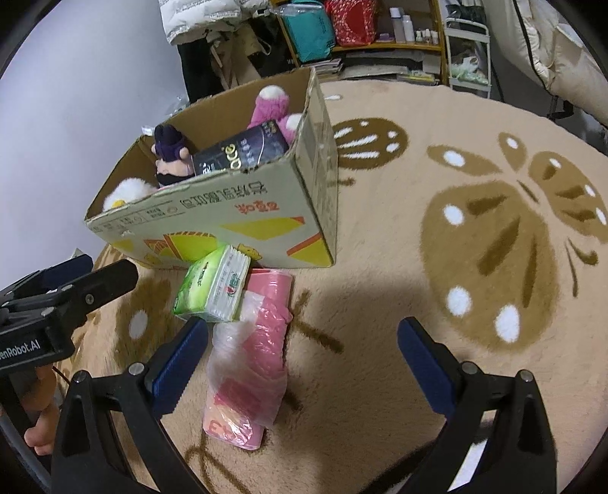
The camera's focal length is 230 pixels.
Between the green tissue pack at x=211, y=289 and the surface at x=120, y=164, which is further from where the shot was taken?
The surface at x=120, y=164
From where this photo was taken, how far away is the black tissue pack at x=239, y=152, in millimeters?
135 millimeters
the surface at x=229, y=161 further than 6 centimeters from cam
Yes
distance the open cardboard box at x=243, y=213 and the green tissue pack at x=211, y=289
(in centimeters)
5.6 centimeters
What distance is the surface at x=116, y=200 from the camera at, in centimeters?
15.7 centimeters
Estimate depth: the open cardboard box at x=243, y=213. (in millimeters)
131 millimeters
